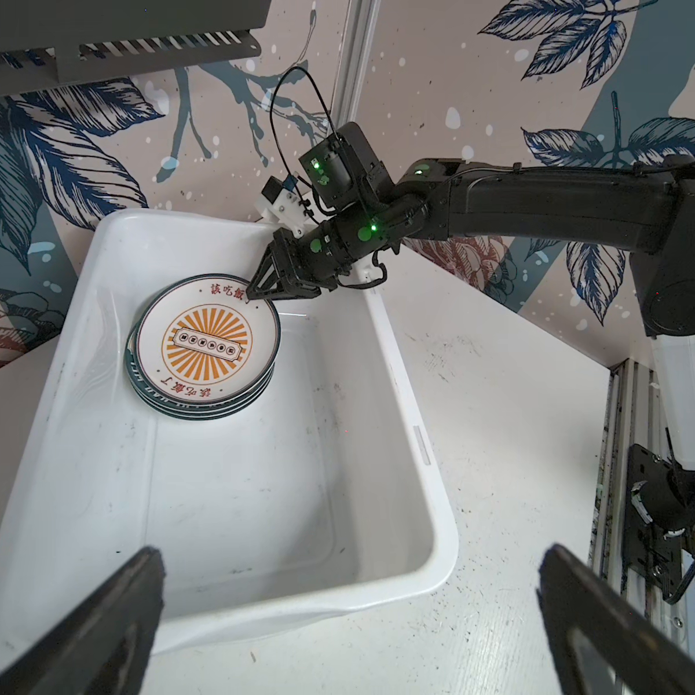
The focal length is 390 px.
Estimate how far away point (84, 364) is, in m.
0.348
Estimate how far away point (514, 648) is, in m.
0.411
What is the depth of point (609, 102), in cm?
57.5
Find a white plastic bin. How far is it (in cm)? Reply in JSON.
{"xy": [289, 503], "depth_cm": 44.3}
